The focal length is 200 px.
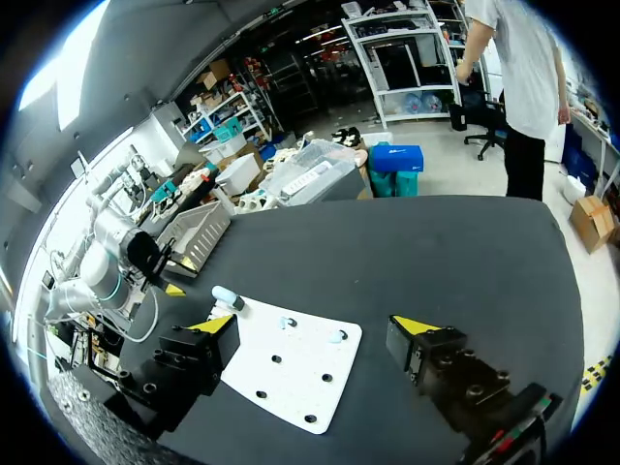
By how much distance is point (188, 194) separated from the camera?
1227 mm

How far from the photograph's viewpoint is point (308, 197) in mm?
731

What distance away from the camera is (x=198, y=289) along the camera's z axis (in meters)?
0.46

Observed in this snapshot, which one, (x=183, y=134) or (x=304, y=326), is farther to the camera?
(x=183, y=134)

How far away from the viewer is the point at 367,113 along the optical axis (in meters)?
3.07

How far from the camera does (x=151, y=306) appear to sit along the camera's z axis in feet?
1.67

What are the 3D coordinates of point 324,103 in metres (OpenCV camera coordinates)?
(0.204, -2.894, 3.497)

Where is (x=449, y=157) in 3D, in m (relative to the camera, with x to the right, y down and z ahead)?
(1.353, -0.863, 1.593)

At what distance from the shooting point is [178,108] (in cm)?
361.3

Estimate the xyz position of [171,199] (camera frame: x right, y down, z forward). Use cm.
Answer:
(-98.9, -30.8, 114.9)

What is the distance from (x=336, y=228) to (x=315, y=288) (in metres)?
0.13

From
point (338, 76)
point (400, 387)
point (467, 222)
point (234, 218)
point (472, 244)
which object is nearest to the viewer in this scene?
point (400, 387)

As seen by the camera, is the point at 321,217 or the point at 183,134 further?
the point at 183,134

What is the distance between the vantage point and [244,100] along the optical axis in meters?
2.69

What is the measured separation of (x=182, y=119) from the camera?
375.6cm

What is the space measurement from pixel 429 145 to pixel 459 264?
7.356 ft

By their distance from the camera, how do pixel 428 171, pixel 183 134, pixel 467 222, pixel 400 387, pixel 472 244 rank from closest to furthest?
1. pixel 400 387
2. pixel 472 244
3. pixel 467 222
4. pixel 428 171
5. pixel 183 134

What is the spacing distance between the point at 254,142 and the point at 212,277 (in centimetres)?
332.0

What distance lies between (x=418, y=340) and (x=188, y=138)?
568.6 cm

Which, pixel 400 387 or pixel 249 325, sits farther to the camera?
pixel 249 325

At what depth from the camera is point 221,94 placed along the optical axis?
2749 mm

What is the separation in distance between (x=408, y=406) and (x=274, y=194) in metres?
0.84

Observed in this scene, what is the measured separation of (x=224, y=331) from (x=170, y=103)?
6.17 metres
